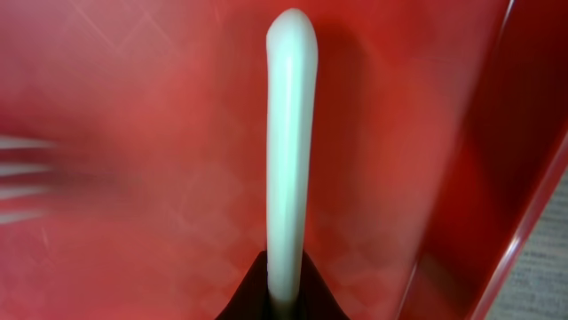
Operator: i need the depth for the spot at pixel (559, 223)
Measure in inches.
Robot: 3.4in
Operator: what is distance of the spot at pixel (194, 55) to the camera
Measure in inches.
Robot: 2.9in
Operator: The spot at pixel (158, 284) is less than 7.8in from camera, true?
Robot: yes
